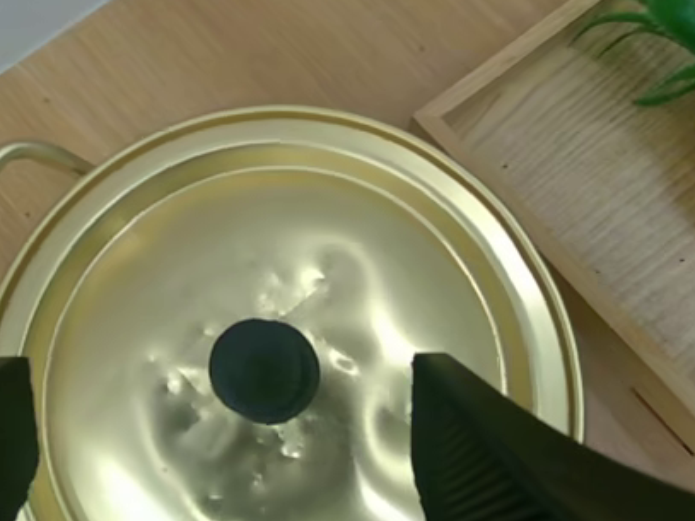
Hey, which is nearer the camera, the spot at pixel (241,231) or the spot at pixel (552,89)?
A. the spot at pixel (241,231)
B. the spot at pixel (552,89)
A.
Given the spot at pixel (96,311) and the spot at pixel (687,400), return the one farther from the camera.
A. the spot at pixel (96,311)
B. the spot at pixel (687,400)
B.
Estimate the distance between the camera and the spot at pixel (282,439).
A. 32.1 cm
B. 101.6 cm
C. 57.1 cm
D. 18.0 cm
D.
camera to the spot at pixel (448,219) distance pls
A. 20.3 cm
B. 42.4 cm
C. 88.7 cm
A.
depth from camera for the spot at pixel (478,503)
A. 24.3 cm
B. 12.3 cm
C. 8.8 cm
D. 17.3 cm
C.
